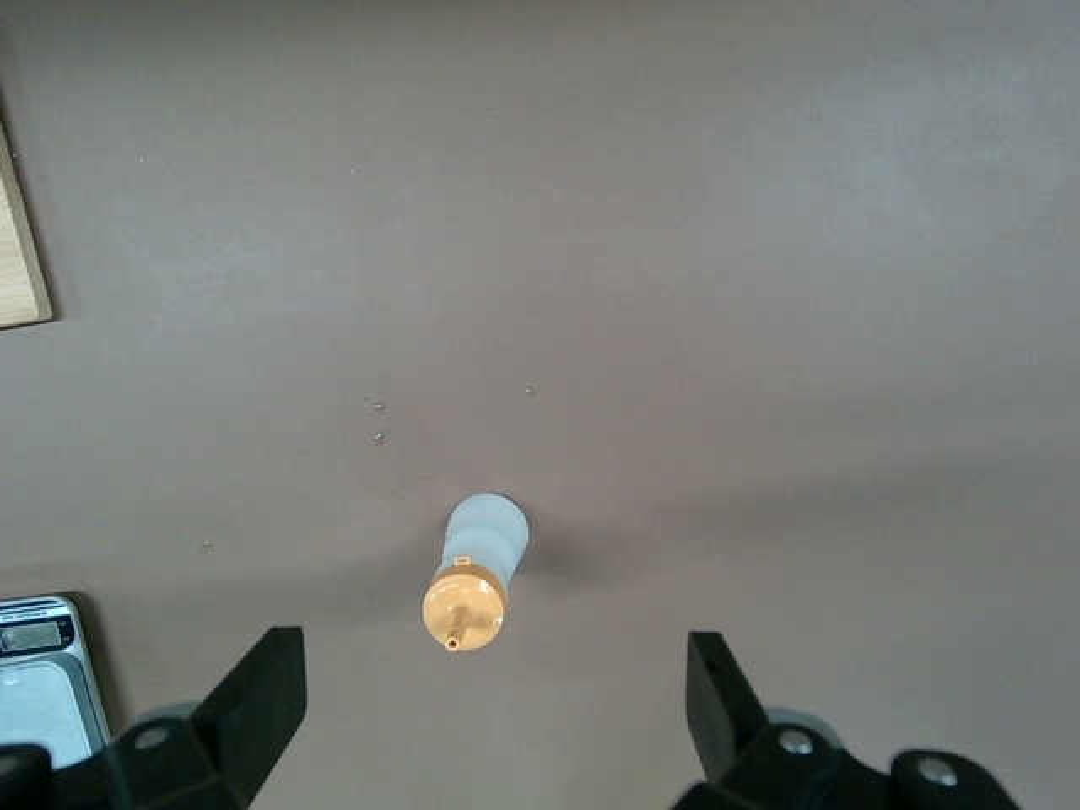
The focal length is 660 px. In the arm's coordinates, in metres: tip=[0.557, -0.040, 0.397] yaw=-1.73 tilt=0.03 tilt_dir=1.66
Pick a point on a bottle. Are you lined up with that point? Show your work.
Bottle: pixel (476, 574)
Where the gripper would land: (541, 419)
Error right in the image ≈ -0.040 m
Error up in the image ≈ -0.079 m
Image right, in the arm's axes = (cos(yaw), sin(yaw)) = (cos(-1.73), sin(-1.73)) = (-0.159, -0.987)
Image up, in the arm's axes = (-sin(yaw), cos(yaw)) = (0.987, -0.159)
Move = error right * image right + error up * image up = -0.040 * (-0.159, -0.987) + (-0.079) * (0.987, -0.159) = (-0.072, 0.052) m
New position = tip + move = (0.557, -0.040) + (-0.072, 0.052) = (0.485, 0.012) m
Length of the move = sqrt((-0.072)^2 + 0.052^2) = 0.089 m
Lined up (within 0.02 m)? 0.089 >= 0.02, so no
